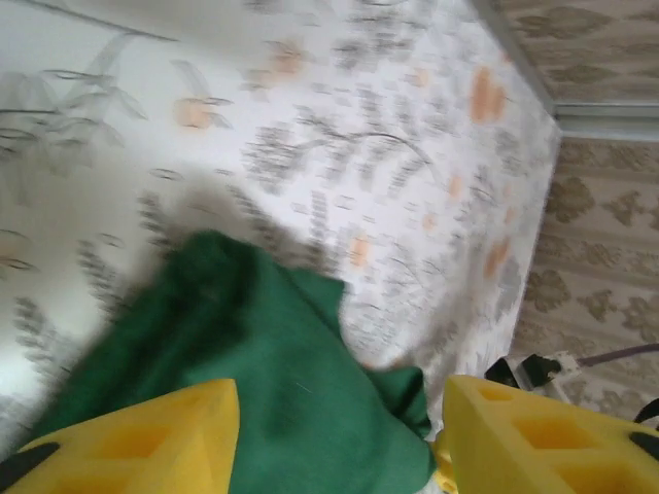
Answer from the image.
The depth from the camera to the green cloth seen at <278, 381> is 4.8 in.
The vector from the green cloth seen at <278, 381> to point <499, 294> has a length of 15.9 in.
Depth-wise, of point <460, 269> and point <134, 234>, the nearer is point <134, 234>.
